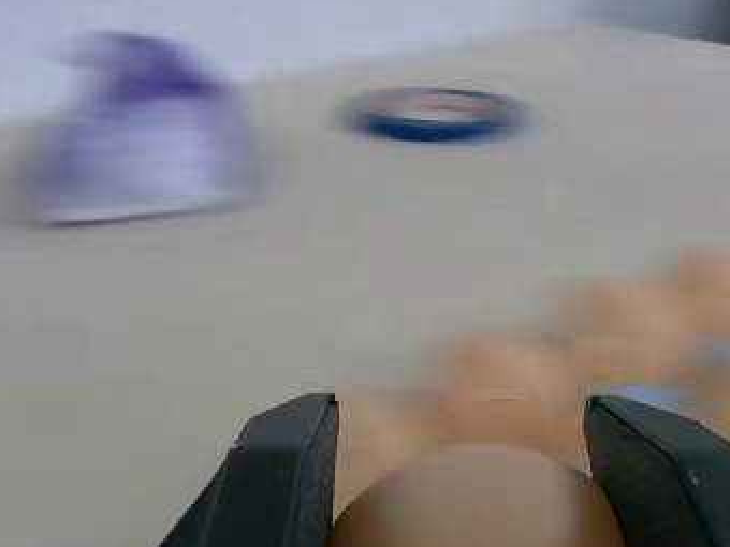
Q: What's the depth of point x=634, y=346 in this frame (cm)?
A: ~23.7 centimeters
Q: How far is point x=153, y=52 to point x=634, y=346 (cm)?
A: ~32.0 centimeters
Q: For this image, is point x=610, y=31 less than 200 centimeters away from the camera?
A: Yes
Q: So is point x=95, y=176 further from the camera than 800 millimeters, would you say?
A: No
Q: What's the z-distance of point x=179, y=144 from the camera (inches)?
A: ~18.0 inches
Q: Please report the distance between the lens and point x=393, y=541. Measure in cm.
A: ~8.0 centimeters
